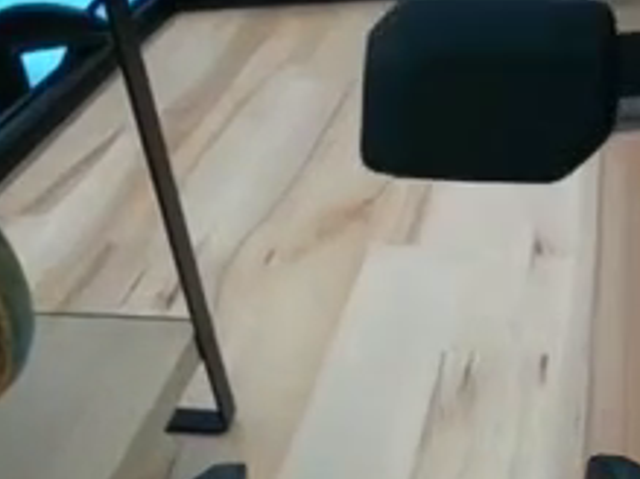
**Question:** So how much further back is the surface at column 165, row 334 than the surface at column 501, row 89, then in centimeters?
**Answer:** 16.2

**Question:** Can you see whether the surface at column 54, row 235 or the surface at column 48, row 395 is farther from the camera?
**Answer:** surface at column 54, row 235

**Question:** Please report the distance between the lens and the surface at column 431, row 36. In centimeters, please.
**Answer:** 15.1

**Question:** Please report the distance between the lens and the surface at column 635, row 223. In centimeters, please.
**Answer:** 40.6

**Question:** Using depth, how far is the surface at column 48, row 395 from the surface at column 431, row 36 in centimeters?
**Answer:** 18.9

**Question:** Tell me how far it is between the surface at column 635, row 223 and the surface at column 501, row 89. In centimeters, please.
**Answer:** 28.0

